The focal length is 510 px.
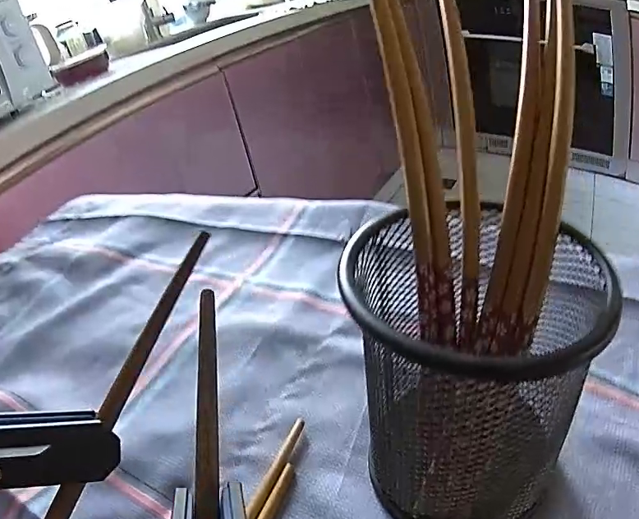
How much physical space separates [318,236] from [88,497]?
0.229 metres

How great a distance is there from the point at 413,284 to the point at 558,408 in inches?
3.07

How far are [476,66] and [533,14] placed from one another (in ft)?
7.065

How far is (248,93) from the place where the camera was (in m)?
1.125

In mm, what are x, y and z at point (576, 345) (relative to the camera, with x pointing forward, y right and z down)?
(116, 67, 17)

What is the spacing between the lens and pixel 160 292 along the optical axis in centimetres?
33.9

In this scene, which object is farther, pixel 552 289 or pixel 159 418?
pixel 159 418

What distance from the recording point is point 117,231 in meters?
0.415

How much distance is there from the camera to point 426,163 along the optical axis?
0.175 metres

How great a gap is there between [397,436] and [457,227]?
7.9 cm

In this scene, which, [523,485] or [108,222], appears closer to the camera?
[523,485]

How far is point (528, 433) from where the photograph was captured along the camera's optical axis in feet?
0.439

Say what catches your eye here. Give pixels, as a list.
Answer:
- mesh holder (479, 420)

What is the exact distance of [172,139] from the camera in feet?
3.054

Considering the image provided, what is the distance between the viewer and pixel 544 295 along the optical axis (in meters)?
0.162

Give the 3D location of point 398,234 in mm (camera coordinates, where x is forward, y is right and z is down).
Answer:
(185, 29, -10)

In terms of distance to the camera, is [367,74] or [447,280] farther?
[367,74]

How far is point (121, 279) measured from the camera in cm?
35.8
